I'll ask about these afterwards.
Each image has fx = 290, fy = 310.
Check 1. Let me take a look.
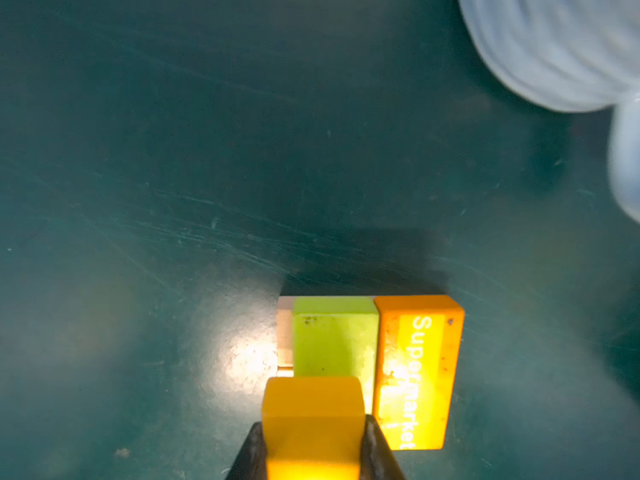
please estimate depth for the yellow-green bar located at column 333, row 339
Approx. 100 millimeters
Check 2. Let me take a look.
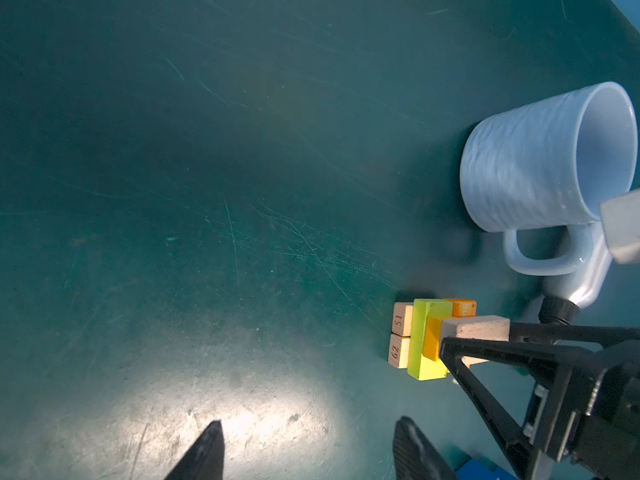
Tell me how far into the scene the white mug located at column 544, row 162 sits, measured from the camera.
Approx. 216 millimeters
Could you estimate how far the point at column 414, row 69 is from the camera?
Approx. 252 millimeters
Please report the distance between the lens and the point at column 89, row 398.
Approx. 152 millimeters
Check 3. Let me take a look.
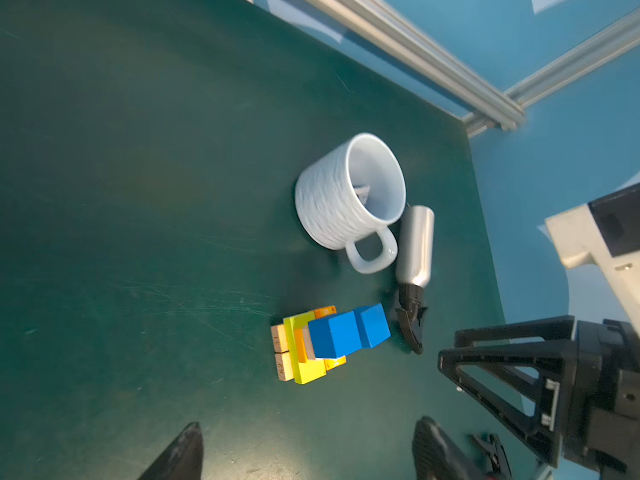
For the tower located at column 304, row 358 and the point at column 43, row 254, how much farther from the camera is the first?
Approx. 61 millimeters
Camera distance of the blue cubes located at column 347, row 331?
Approx. 232 millimeters
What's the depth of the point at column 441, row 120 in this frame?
Approx. 620 millimeters
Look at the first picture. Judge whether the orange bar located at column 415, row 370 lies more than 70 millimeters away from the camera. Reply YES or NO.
YES
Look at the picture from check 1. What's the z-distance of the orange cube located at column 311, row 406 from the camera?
Approx. 82 millimeters
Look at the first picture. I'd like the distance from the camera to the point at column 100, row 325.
Approx. 125 millimeters
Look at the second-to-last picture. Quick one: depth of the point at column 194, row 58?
Approx. 178 millimeters
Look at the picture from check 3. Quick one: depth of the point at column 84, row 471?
Approx. 175 millimeters
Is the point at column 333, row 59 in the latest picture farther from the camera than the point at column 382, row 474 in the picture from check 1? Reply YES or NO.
YES
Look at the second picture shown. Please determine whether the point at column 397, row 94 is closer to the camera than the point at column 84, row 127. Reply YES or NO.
NO
